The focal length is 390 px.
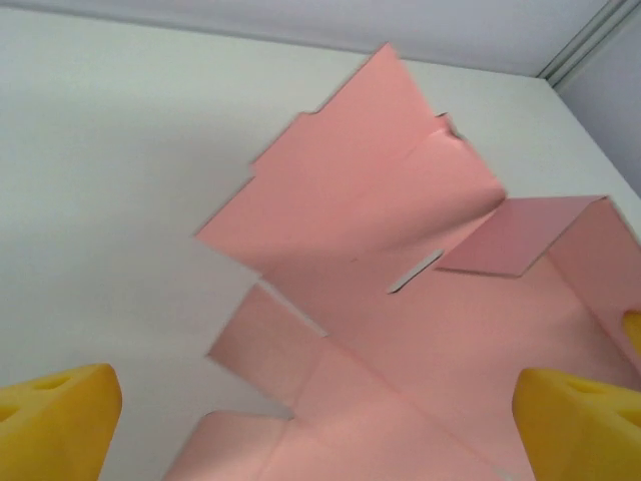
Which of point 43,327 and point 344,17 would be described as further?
point 344,17

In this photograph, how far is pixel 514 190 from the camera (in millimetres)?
470

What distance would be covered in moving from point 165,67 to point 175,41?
4.1 cm

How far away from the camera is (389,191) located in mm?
158

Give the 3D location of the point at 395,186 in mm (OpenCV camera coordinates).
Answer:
(31, -21, 157)

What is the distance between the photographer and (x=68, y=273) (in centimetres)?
24.2

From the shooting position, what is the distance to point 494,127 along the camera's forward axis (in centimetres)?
52.9

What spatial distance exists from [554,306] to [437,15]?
1.657 feet

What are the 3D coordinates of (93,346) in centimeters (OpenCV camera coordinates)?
(-13.0, 6.2, 22.7)

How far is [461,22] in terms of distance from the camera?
57.9 cm

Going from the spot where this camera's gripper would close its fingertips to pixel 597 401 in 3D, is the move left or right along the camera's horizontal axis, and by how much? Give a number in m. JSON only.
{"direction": "right", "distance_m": 0.051}

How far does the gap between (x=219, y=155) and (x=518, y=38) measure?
1.920 ft

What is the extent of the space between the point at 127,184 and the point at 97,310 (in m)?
0.096

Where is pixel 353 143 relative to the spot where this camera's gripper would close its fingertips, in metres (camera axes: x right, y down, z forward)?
(0.011, -0.070, 0.052)

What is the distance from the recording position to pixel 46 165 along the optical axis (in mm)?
271

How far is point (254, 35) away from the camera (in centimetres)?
44.8

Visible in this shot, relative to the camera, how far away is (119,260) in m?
0.258

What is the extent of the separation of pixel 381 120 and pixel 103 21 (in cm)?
34.7

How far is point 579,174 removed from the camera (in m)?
0.554

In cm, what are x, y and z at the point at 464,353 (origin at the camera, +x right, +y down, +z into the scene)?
(8.1, 6.2, 21.5)

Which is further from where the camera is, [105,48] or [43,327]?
[105,48]

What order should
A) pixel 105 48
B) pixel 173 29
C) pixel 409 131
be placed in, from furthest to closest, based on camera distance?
pixel 173 29 → pixel 105 48 → pixel 409 131

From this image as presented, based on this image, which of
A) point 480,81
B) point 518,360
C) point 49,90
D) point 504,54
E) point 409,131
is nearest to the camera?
point 409,131

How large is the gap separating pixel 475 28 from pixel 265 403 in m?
0.618

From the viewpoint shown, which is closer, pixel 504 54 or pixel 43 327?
pixel 43 327

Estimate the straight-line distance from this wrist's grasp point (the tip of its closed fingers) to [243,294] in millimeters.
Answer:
193

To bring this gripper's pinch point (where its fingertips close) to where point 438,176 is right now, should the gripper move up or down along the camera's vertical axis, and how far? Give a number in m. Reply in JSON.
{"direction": "up", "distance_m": 0.060}
